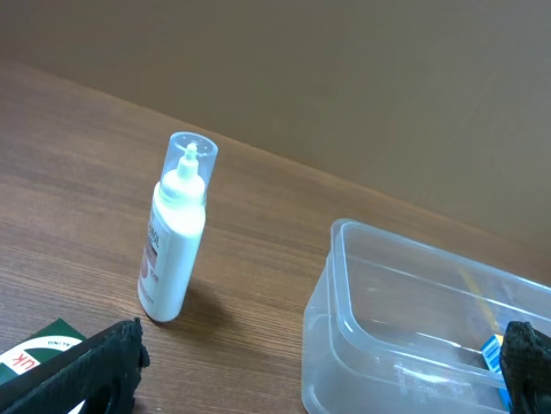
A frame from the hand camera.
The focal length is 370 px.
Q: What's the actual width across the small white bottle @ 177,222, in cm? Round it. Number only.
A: 3
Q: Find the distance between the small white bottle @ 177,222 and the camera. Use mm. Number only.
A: 235
